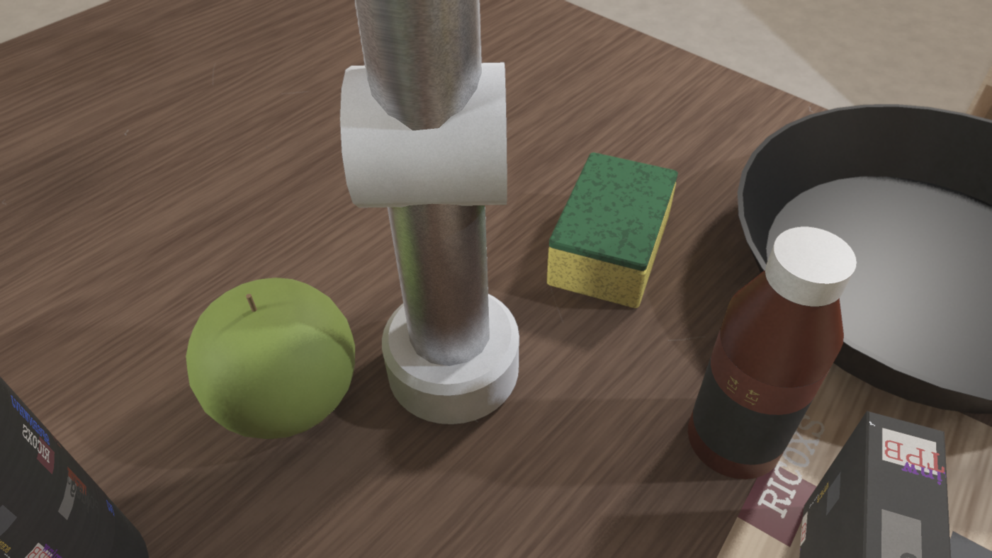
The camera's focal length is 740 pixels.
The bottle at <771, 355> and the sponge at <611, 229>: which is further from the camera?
the sponge

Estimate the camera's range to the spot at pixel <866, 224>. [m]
~0.480 meters

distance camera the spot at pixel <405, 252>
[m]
~0.319 meters

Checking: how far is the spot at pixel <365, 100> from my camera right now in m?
~0.267 meters

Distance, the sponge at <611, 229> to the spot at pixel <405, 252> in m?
~0.155 meters

